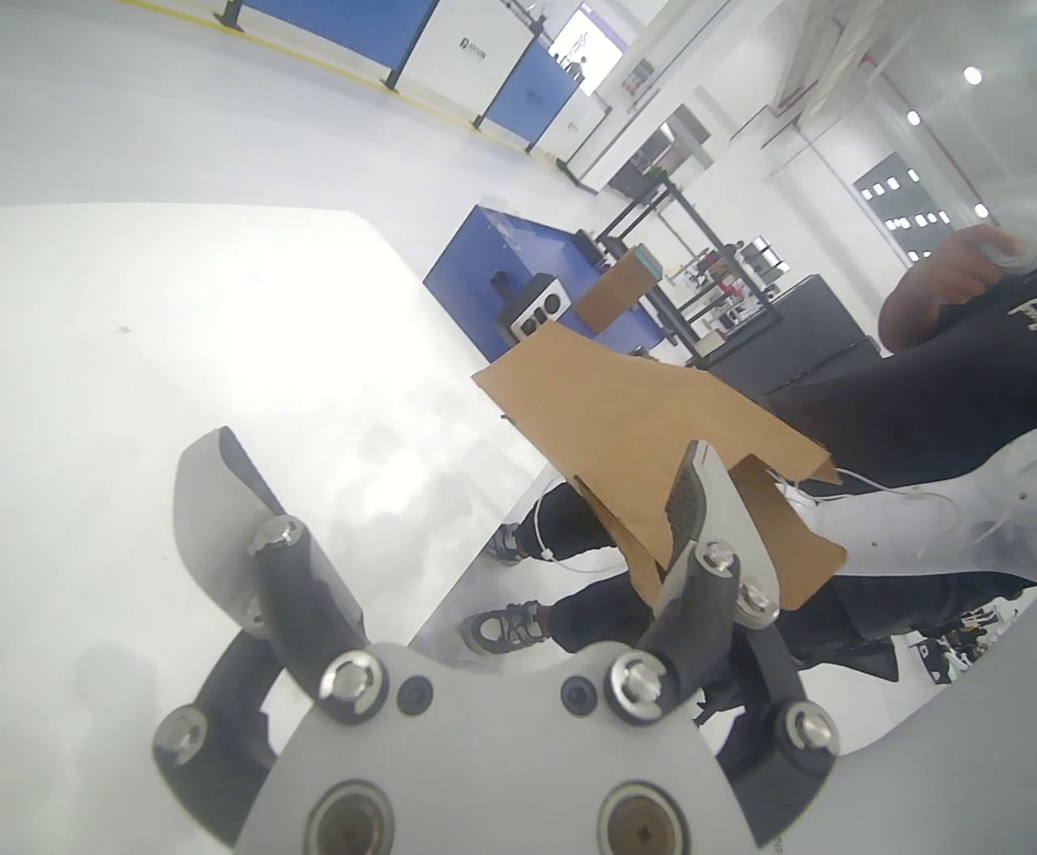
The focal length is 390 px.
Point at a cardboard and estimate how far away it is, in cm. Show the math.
Location: (628, 280)
Edge pixels: (584, 321), (644, 265)
Size in the image = √((644 − 584)² + (321 − 265)²) = 82 px
True size ≈ 15.4 cm
Depth = focal length × true size ÷ size in the image = 390 × 15.4 ÷ 82 = 73.2 cm
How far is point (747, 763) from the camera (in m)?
0.060
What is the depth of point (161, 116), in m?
1.456
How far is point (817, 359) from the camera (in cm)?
352.4
